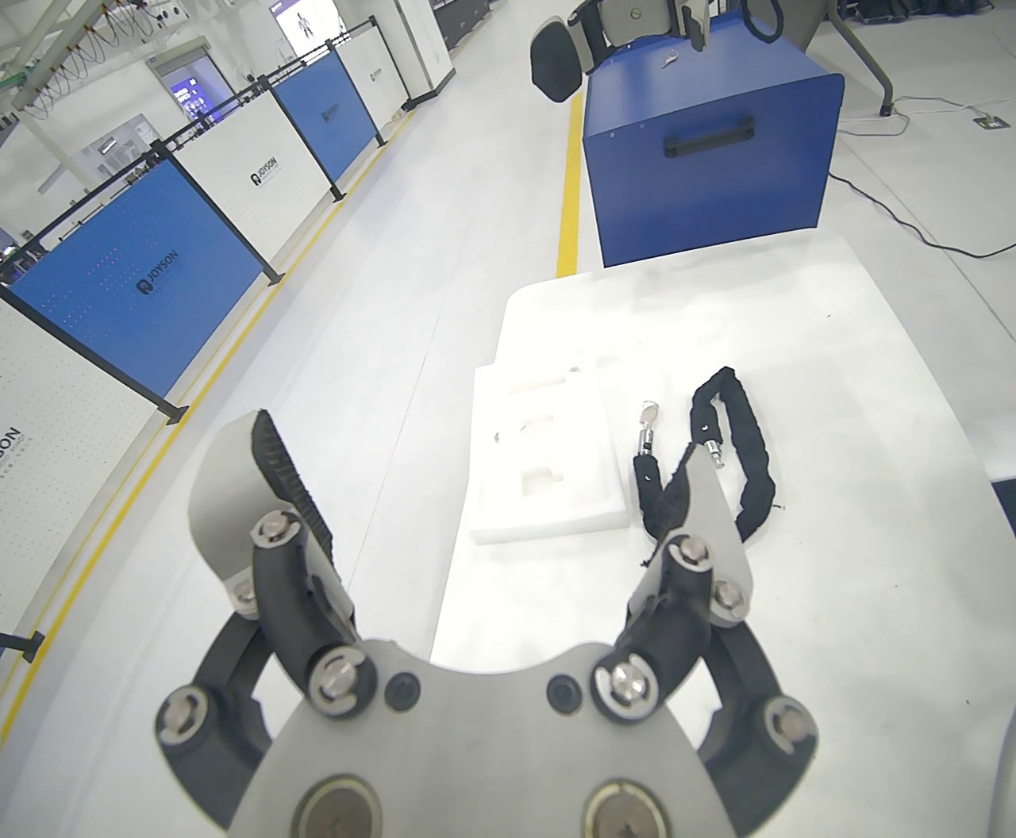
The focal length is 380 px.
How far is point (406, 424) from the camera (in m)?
1.652
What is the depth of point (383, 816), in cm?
4.5
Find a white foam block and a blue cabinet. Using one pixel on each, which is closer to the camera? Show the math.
White foam block: at (545, 453), depth ≈ 52.5 cm
Blue cabinet: at (706, 167), depth ≈ 64.9 cm
Comparison: 52.5 < 64.9
Closer to the camera: white foam block
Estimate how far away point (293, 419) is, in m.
2.000
